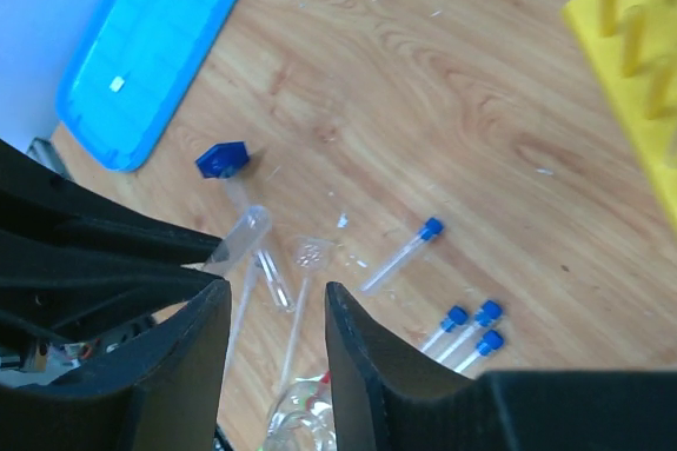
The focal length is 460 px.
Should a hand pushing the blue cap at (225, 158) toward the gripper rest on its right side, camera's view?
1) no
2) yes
1)
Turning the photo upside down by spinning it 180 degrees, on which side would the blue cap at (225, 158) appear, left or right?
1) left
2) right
2)
